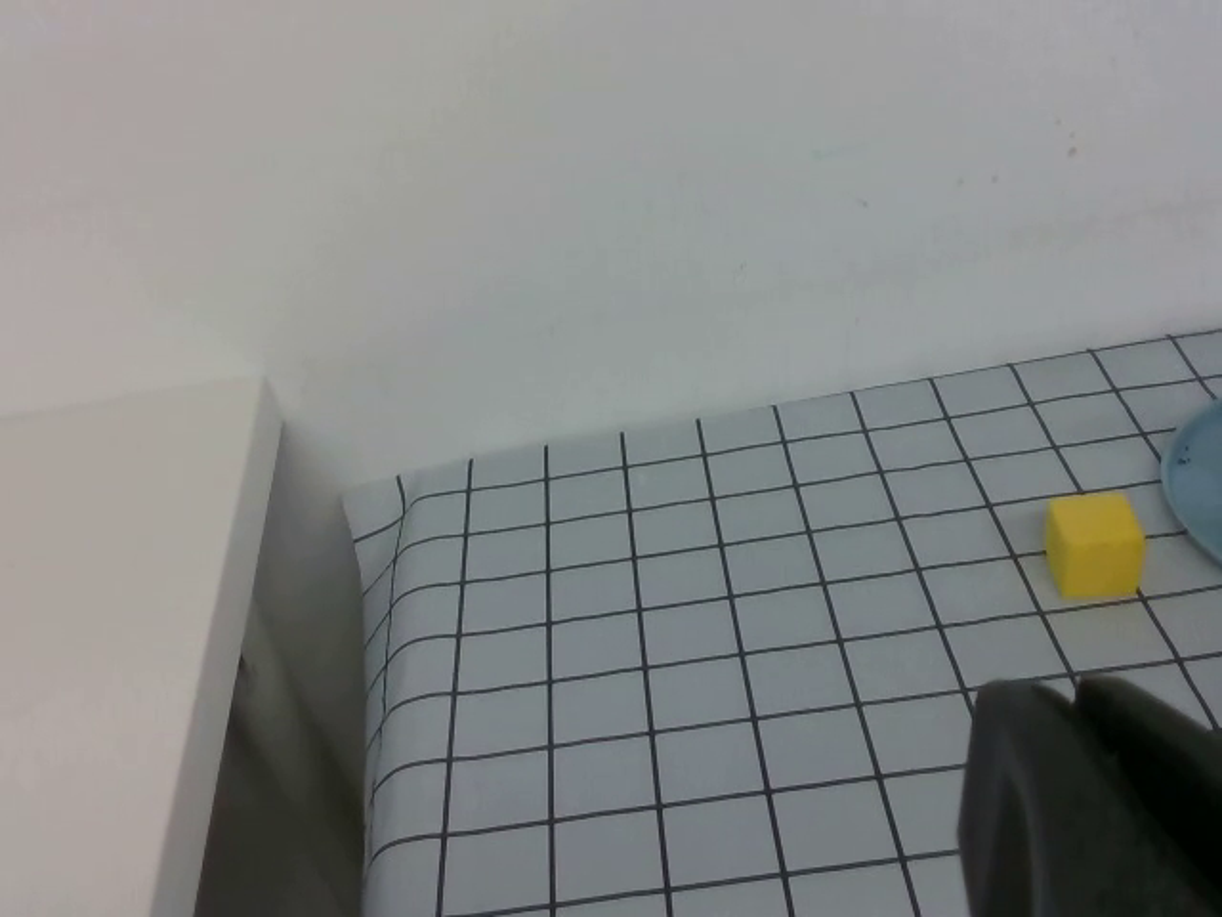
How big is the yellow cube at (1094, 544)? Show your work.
Actual size ~ 5.0 cm
Edge pixels: (1090, 496), (1100, 596)
Size in pixels = sqrt((1100 - 1090)**2 + (596 - 496)**2) = 100 px
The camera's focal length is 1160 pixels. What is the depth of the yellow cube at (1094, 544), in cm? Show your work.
Distance = focal length * actual size / size in pixels = 1160 * 5.0 / 100 = 58.0 cm
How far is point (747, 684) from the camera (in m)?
0.578
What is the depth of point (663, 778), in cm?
54.2
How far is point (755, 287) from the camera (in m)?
0.700
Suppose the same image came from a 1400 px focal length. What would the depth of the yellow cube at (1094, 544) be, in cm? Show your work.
Distance = focal length * actual size / size in pixels = 1400 * 5.0 / 100 = 70.0 cm
